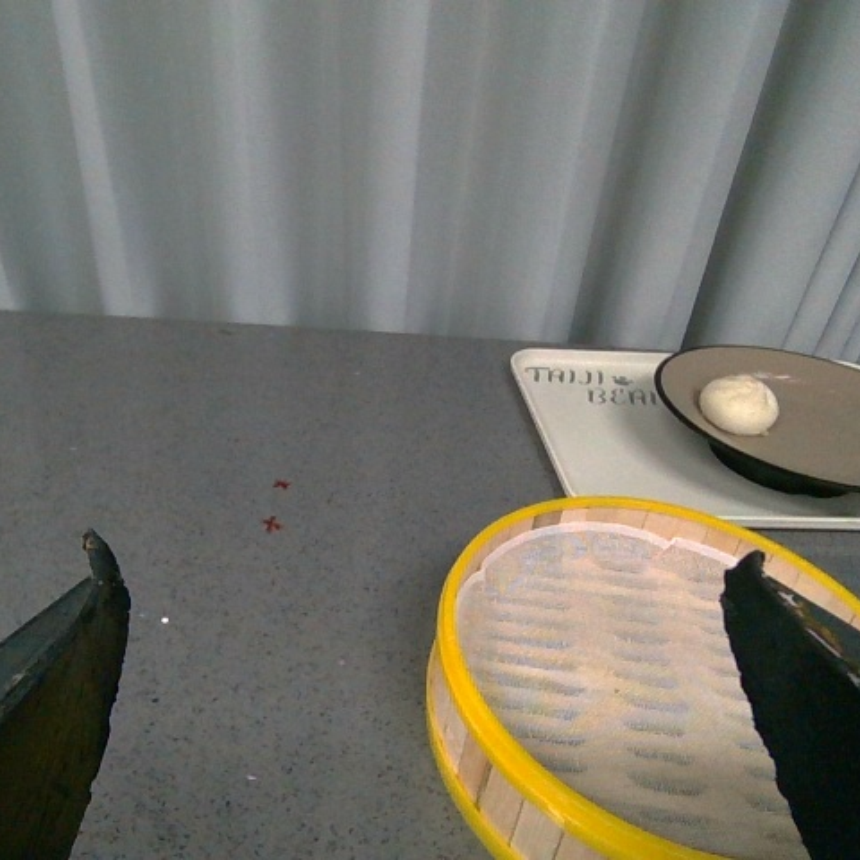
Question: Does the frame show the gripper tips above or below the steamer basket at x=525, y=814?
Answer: Above

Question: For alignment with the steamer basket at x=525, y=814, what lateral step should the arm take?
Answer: 56 millimetres right

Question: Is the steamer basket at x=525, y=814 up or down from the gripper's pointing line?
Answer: Down

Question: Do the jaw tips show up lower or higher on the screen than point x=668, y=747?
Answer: Higher

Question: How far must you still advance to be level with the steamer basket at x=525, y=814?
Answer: Roughly 86 millimetres

